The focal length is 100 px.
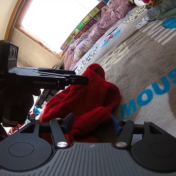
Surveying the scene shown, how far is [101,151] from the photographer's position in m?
0.049

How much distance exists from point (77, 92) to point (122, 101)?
0.099 metres

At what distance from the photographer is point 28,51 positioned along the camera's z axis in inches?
78.97

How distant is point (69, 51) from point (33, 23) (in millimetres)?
1148

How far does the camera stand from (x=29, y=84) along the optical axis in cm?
13.8

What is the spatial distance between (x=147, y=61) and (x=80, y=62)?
3.320ft

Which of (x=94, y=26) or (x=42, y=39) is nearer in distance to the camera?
(x=94, y=26)

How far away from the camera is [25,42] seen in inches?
73.48

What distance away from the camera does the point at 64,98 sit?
23.4 centimetres

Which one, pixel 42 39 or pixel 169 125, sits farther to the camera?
pixel 42 39

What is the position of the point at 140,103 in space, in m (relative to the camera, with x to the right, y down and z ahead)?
(0.079, 0.023, 0.136)

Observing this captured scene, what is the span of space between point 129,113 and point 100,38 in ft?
4.219

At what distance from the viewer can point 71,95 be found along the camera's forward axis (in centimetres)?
22.7

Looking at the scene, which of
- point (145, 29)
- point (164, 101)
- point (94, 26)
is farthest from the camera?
point (94, 26)

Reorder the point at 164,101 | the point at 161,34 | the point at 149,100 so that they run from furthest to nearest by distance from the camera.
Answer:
the point at 161,34 > the point at 149,100 > the point at 164,101

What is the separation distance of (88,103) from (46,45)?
83.39 inches

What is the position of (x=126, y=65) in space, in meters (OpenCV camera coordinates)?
(0.099, -0.059, 0.242)

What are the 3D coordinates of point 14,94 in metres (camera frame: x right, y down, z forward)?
(-0.128, 0.009, 0.142)

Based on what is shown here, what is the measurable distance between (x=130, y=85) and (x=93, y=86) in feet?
0.241

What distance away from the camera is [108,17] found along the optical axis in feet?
3.808

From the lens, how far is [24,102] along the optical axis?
0.548 ft

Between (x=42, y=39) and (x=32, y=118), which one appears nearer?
(x=32, y=118)

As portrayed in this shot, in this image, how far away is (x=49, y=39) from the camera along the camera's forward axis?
1.816 meters
